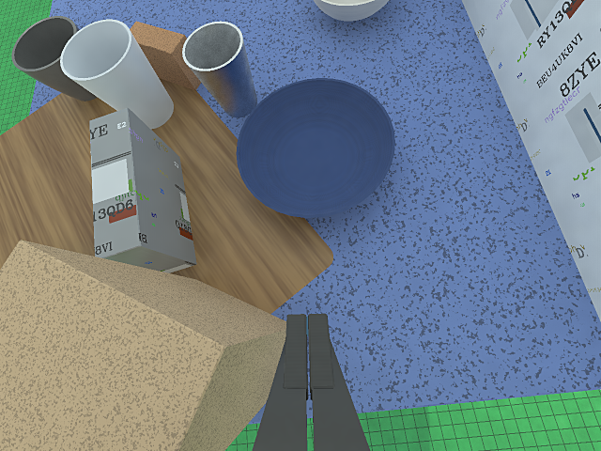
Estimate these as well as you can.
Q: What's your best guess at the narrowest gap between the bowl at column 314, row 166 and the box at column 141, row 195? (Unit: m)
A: 0.09 m
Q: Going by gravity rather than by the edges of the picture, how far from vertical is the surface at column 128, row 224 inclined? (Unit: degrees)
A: 90 degrees
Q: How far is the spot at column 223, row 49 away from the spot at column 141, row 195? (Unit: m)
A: 0.22 m
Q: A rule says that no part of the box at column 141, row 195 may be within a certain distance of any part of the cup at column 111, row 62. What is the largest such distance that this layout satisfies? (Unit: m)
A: 0.05 m
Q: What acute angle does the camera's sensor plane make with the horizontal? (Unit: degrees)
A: 19 degrees
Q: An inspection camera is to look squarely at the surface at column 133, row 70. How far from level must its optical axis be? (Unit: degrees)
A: 7 degrees
